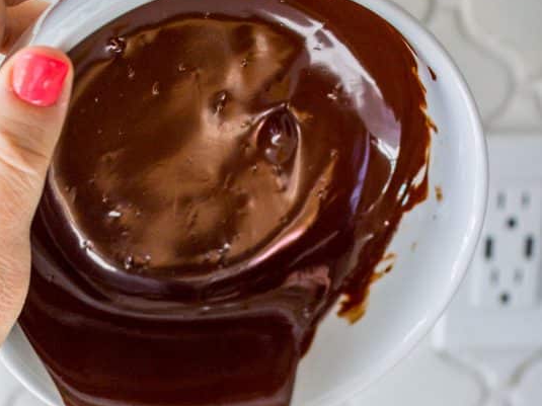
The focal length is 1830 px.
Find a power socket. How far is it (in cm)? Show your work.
Pixel: (510, 248)
Edge pixels: (501, 318), (518, 182)
Span in pixels = sqrt((518 - 501)^2 + (318 - 182)^2) = 137 px
True span: about 6.1 cm
Distance from the camera = focal length * true span / span in pixels = 1830 * 6.1 / 137 = 81.5 cm
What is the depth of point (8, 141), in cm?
56.9
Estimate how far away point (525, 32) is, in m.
0.784
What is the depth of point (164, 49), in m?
0.601
